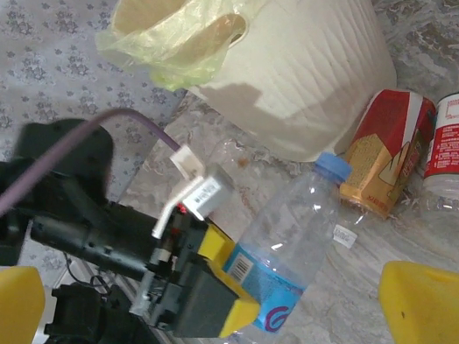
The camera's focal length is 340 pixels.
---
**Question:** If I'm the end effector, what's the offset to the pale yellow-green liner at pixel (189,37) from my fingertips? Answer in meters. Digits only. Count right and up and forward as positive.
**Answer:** -0.016, +0.036, +0.235

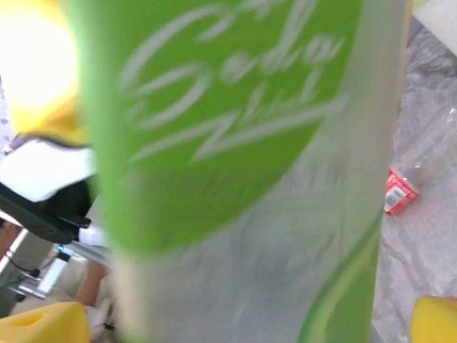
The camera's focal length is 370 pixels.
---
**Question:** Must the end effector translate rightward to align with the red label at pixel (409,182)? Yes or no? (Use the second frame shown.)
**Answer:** Yes.

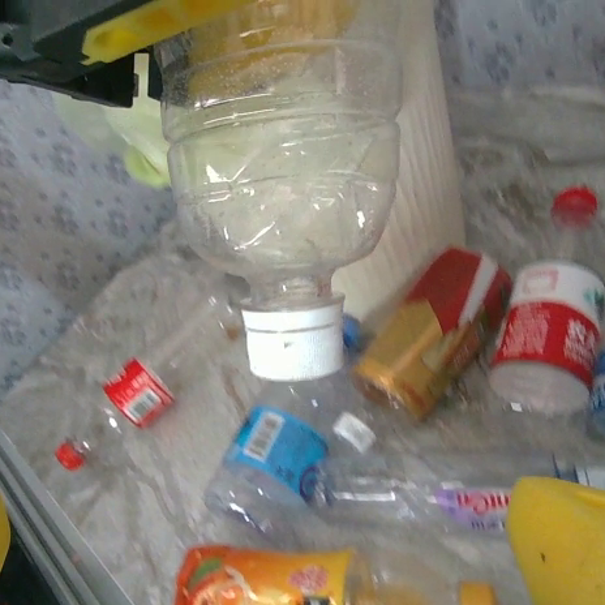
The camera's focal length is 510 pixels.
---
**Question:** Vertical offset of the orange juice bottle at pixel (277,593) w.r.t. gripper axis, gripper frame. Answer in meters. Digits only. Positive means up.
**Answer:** -0.220

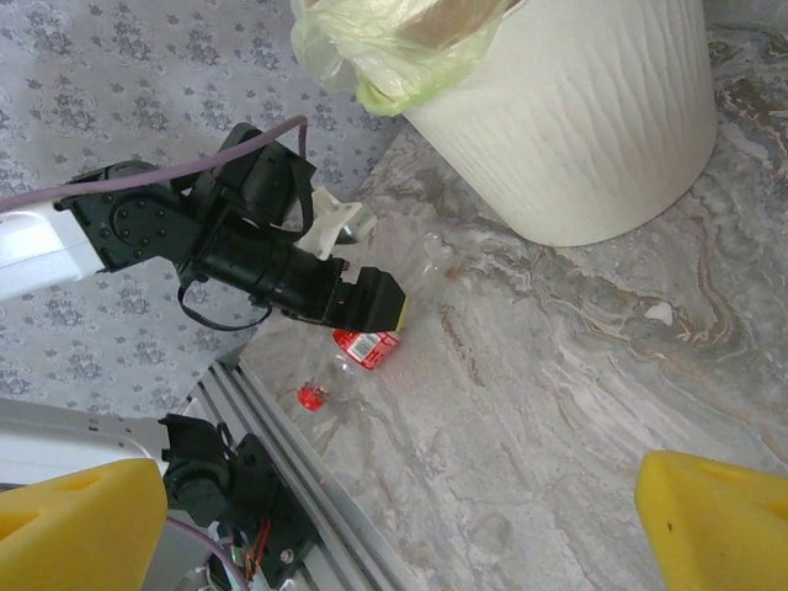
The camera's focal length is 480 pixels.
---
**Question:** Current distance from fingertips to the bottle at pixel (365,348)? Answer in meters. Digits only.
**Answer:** 0.427

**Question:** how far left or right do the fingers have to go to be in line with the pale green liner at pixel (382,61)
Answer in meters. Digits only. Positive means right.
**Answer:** -0.009

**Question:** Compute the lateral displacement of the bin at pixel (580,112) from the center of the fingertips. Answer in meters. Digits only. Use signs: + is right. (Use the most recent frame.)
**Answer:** +0.127

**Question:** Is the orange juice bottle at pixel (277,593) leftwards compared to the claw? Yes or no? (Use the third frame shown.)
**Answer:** No.

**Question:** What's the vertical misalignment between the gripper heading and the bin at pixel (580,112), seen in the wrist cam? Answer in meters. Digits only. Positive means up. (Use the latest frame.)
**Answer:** +0.046

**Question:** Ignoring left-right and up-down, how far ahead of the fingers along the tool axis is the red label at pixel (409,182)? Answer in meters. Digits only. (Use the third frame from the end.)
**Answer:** 0.362

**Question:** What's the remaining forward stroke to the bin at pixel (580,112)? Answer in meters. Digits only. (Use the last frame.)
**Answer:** 0.281

